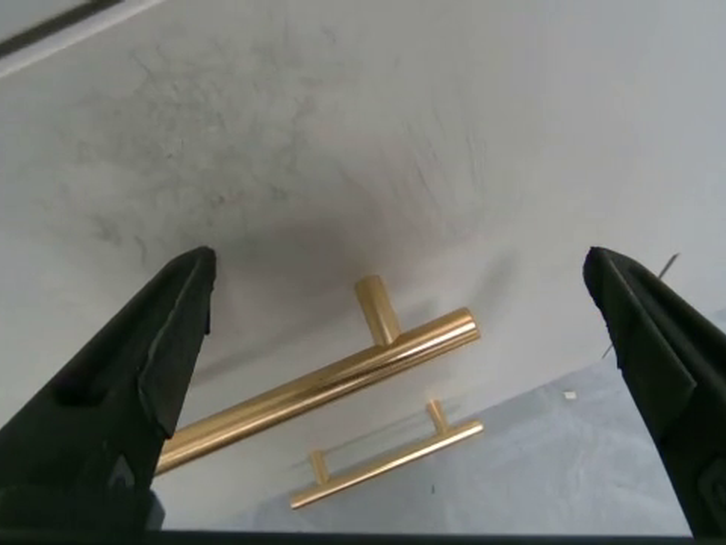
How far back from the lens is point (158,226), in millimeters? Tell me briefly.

Maybe 123 millimetres.

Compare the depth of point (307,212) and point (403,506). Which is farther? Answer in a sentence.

Point (403,506) sits farther back.

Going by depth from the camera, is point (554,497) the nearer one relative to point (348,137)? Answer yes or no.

No.

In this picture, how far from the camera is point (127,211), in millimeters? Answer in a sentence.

It's roughly 117 millimetres from the lens.

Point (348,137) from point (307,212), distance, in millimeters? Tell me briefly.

roughly 26 millimetres

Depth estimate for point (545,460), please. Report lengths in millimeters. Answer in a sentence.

That's 526 millimetres.

